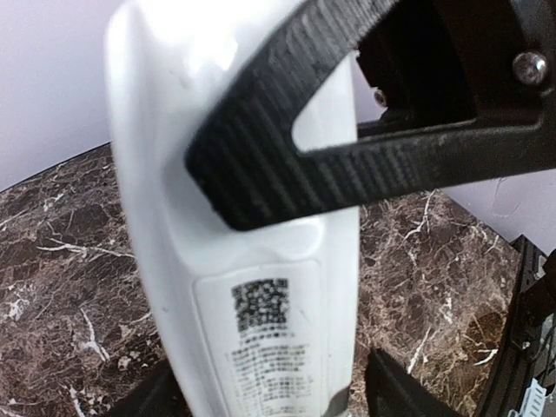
### Point 78,132 — depth?
(A) 97.6 cm (B) 46.6 cm
(B) 46.6 cm

### Report the depth value at point 429,272.
(A) 56.0 cm (B) 39.4 cm
(B) 39.4 cm

### Give an estimate of the distance between point 78,132 and point 448,227.
(A) 16.4 cm (B) 34.1 cm (C) 146.2 cm (D) 70.6 cm
(D) 70.6 cm

